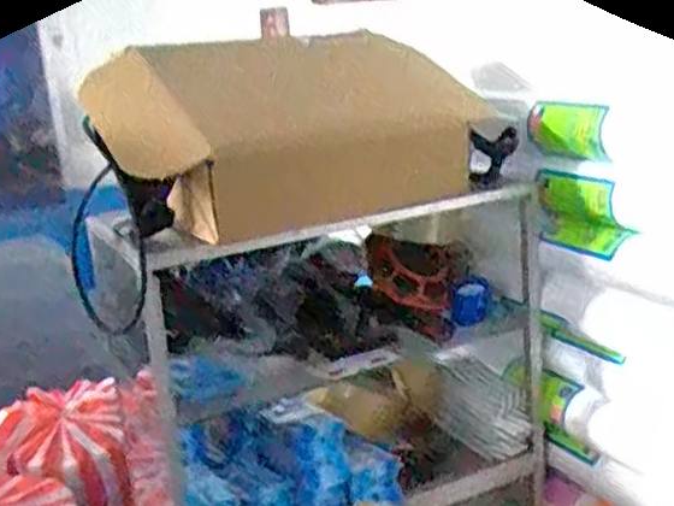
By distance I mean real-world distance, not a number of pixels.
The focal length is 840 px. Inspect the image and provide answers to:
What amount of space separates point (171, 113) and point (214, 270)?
13.8cm

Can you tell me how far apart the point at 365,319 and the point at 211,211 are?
0.26 meters

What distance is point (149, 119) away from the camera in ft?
2.28

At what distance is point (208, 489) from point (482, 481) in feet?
0.92

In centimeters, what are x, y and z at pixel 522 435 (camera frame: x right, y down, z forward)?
(20.2, 19.8, 91.1)

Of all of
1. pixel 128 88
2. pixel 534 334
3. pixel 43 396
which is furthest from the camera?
pixel 43 396

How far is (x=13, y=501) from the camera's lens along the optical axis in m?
1.25

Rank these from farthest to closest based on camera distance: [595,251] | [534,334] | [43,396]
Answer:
[43,396]
[534,334]
[595,251]

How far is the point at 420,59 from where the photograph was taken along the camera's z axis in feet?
2.80

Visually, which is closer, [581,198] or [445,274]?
[581,198]

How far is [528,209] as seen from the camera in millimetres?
840

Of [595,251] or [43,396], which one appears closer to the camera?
[595,251]

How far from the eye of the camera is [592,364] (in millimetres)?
836

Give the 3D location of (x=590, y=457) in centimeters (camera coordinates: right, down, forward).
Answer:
(26.3, 21.2, 86.8)

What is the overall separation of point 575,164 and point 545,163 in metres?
0.03

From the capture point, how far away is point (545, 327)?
2.856ft

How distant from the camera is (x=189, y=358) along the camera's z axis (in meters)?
0.75

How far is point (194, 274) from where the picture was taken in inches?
27.95

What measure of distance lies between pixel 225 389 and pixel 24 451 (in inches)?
33.19

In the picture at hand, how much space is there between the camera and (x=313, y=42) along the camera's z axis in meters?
0.83

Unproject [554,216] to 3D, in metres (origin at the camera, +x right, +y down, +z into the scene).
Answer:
(0.218, -0.037, 0.839)

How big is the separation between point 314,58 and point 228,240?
0.22m

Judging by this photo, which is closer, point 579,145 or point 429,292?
point 579,145
